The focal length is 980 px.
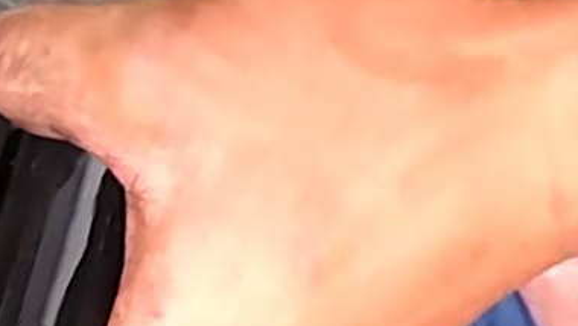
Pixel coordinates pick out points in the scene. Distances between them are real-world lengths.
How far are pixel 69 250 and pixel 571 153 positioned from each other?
0.087 metres

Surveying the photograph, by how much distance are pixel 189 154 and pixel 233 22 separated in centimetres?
2.2

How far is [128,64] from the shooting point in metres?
0.150

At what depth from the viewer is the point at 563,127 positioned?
0.159m

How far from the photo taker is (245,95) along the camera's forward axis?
0.151 meters

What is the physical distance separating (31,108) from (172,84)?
3.1 cm

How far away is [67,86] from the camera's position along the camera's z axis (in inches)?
6.28

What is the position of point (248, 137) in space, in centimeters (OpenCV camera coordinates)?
(-0.6, -0.4, 15.2)

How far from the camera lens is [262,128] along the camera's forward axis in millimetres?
152

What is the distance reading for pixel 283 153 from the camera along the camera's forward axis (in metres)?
0.153

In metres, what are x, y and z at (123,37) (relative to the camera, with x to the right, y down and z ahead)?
(-0.026, -0.020, 0.152)

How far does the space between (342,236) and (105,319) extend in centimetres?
4.3

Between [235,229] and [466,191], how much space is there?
0.119 feet

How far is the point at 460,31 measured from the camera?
159 millimetres

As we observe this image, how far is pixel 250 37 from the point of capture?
0.152 m

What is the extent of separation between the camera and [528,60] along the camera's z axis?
15.8 centimetres

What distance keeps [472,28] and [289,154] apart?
35mm

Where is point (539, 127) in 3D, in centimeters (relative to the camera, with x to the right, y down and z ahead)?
(3.8, -0.6, 15.9)
